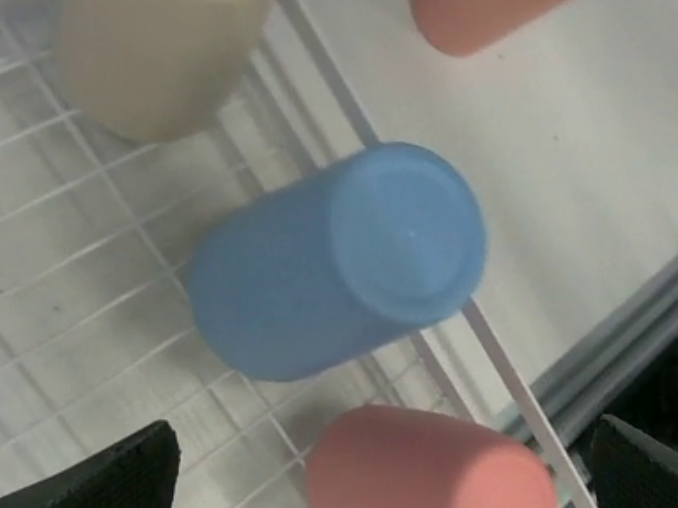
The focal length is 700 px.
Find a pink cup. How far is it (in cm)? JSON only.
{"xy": [422, 494], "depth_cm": 26.3}
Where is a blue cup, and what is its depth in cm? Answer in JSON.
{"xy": [351, 259], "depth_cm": 21.2}
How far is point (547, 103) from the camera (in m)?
0.486
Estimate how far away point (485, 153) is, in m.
0.456
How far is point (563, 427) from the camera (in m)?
0.464
